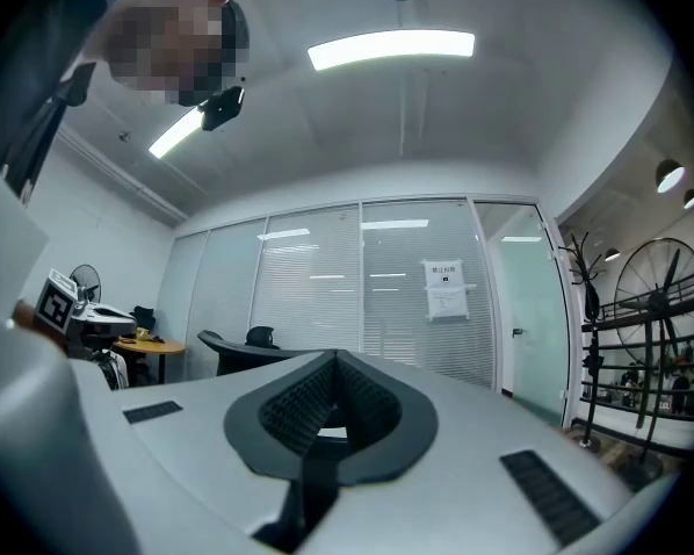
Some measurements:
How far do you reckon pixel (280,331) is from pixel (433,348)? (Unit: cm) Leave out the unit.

128

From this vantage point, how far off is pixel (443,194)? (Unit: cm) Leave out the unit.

152

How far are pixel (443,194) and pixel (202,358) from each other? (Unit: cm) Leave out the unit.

313

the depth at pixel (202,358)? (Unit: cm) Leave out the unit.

156

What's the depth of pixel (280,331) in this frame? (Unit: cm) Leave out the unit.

148

